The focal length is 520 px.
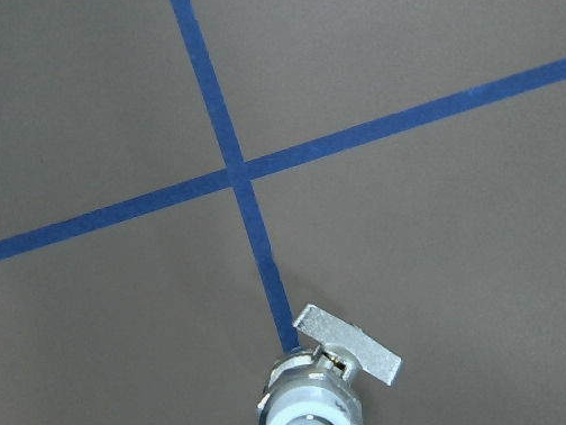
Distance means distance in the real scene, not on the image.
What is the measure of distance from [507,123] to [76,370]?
0.26 m

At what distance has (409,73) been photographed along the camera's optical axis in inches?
10.51

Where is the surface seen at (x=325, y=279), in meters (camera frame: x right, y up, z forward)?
(0.022, -0.035, 0.272)

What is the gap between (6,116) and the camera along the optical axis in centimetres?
27.4

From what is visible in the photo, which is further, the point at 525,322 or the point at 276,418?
the point at 525,322

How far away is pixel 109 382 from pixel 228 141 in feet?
0.48

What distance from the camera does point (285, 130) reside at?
27.0 cm

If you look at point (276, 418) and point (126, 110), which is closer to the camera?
point (276, 418)

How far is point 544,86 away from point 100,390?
0.28 m

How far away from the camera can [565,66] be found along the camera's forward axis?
26.4 centimetres

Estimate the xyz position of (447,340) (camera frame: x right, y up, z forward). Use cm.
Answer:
(8.5, -6.6, 27.1)

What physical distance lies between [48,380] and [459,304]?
224mm

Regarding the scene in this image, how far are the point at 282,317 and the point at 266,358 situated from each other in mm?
23

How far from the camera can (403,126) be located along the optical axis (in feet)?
0.88

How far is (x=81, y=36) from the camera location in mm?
271

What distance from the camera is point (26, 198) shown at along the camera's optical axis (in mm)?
275

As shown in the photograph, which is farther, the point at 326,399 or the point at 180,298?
the point at 180,298

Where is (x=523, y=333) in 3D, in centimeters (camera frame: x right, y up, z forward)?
(12.4, -6.2, 27.0)

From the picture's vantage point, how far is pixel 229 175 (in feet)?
0.89

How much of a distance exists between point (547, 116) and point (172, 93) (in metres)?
0.19

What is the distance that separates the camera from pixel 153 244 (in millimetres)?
273
